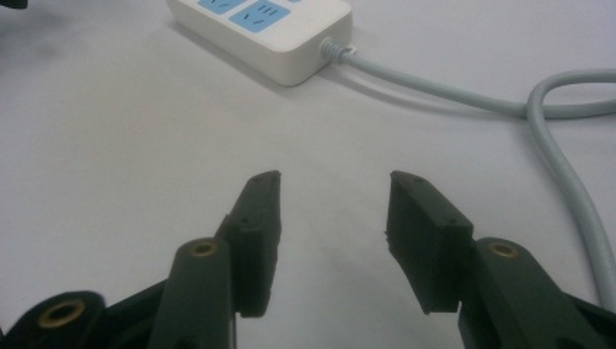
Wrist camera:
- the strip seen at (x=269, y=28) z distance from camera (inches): 8.4
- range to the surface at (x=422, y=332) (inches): 5.0
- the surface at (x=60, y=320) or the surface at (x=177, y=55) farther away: surface at (x=177, y=55)
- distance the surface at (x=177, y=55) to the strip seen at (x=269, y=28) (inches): 3.7
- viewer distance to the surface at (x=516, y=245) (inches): 2.7
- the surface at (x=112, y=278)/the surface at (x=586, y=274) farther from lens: surface at (x=112, y=278)
